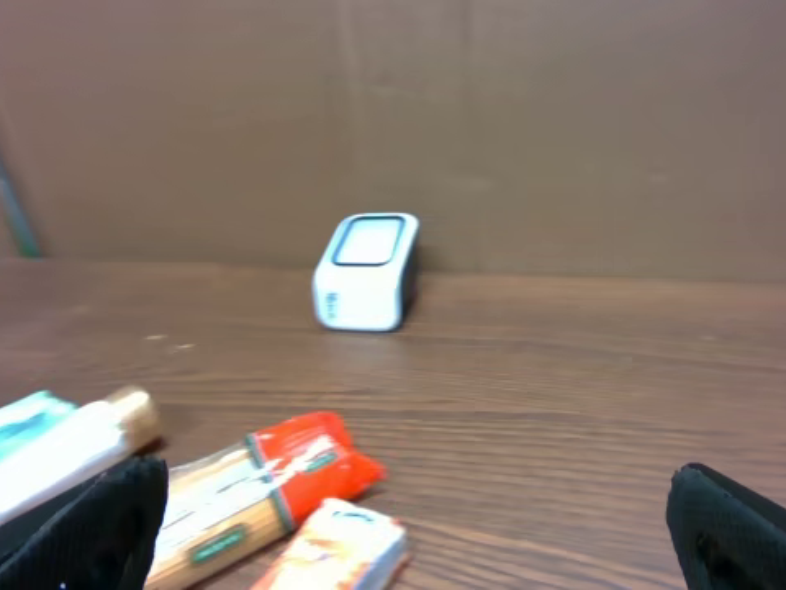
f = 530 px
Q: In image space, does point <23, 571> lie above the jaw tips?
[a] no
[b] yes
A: a
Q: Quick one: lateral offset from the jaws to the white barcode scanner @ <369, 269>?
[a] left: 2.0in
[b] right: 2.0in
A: a
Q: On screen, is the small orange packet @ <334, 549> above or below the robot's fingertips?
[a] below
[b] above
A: a
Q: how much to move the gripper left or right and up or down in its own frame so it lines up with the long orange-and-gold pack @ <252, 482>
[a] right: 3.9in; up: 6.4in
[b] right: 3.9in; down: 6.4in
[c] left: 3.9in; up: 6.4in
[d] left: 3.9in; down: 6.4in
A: d
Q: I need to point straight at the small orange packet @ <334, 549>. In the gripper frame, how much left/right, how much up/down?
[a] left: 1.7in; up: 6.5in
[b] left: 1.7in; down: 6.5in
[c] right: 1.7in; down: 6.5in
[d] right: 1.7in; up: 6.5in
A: b
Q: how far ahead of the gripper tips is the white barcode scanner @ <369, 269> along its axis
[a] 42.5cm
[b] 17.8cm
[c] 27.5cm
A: a
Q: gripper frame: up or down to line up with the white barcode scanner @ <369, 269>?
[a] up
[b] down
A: b
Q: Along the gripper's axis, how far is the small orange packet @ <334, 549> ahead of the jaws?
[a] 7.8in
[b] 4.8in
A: b
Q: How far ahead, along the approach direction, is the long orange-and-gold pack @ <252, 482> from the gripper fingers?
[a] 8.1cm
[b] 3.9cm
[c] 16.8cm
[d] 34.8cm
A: c
